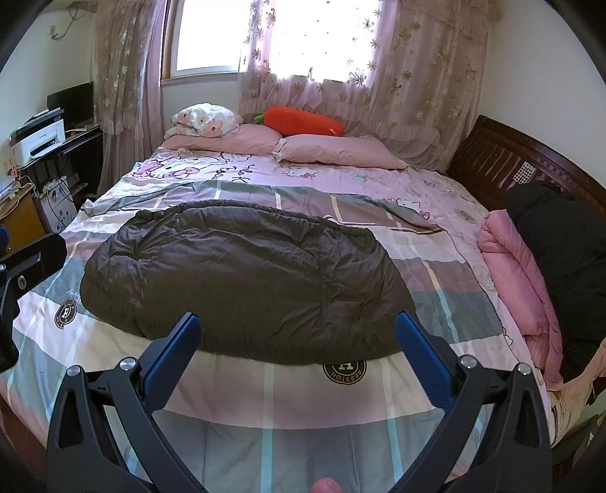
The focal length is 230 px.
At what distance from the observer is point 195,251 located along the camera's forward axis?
363 millimetres

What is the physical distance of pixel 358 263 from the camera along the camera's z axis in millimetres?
416

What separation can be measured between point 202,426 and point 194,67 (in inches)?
80.04

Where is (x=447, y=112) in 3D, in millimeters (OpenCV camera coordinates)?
(1084, -986, 1240)

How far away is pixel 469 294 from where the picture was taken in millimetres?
540

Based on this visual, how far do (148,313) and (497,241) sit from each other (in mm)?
1035

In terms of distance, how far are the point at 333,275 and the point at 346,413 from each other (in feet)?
0.792

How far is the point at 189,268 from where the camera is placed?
34.0 centimetres

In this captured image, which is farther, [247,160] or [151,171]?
[247,160]

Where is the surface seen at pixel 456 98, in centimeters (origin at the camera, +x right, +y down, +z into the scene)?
(114.6, -108.4, 114.7)

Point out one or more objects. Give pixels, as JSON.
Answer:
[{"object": "rolled pink blanket", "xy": [519, 277]}, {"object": "black garment", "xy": [564, 243]}]

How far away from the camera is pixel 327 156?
45.35 inches

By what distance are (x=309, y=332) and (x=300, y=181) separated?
740 mm

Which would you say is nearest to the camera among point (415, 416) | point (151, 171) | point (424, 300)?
point (415, 416)

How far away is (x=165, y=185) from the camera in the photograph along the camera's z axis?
81.5cm

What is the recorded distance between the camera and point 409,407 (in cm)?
31.2

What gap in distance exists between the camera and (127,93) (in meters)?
1.074
